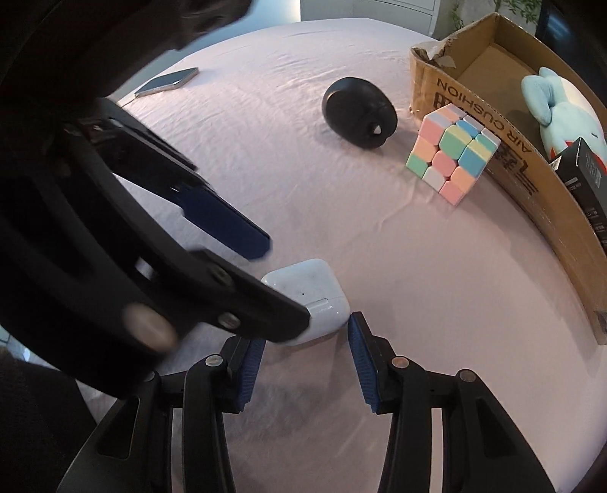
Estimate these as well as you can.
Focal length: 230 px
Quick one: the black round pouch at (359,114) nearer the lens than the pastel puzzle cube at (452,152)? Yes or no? No.
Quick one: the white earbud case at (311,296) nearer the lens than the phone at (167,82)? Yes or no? Yes.
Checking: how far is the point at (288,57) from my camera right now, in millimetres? 294mm.
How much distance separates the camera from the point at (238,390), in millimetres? Looks like 66mm.
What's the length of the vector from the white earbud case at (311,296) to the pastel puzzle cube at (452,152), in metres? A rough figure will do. Around 0.14m, point to point.
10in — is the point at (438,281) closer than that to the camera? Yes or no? Yes.
